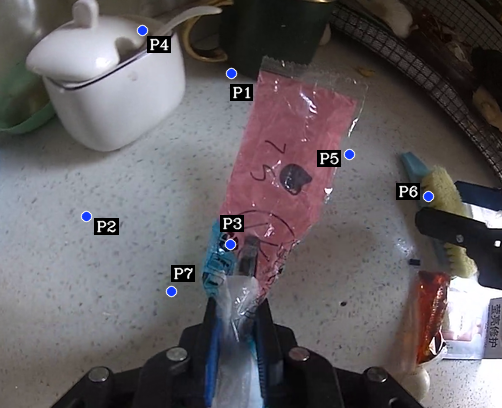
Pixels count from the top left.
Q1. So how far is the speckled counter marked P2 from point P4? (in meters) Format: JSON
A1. {"estimate_m": 0.123}

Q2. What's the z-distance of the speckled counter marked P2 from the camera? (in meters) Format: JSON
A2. {"estimate_m": 0.137}

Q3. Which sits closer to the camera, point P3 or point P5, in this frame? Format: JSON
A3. {"estimate": "point P3"}

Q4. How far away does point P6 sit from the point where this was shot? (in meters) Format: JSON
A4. {"estimate_m": 0.159}

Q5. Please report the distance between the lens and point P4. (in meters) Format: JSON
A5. {"estimate_m": 0.119}

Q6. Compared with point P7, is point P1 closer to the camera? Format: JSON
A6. {"estimate": false}

